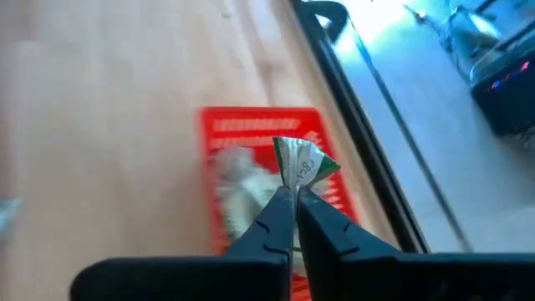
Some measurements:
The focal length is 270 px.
The horizontal offset in the image from the tool tip to the basket located at column 259, row 125 is 2 cm to the left.
The range from the camera to the basket located at column 259, row 125 is 25 cm.
